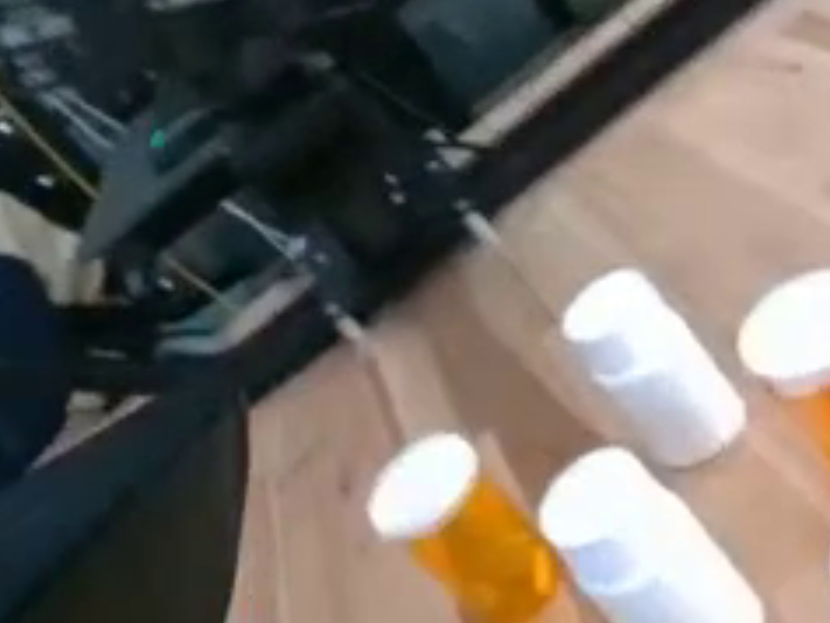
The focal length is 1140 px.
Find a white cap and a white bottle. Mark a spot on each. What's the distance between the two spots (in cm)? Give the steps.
White cap: at (814, 334), depth ≈ 33.7 cm
White bottle: at (660, 579), depth ≈ 32.8 cm
Offset across the image ≈ 8.5 cm
Depth offset = 33.7 - 32.8 = 0.9 cm
Distance = √(offset across the image² + depth offset²) = √(8.5² + 0.9²) = 8.5 cm
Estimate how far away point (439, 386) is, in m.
0.615
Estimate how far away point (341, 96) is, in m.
0.704
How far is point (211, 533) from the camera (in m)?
0.093
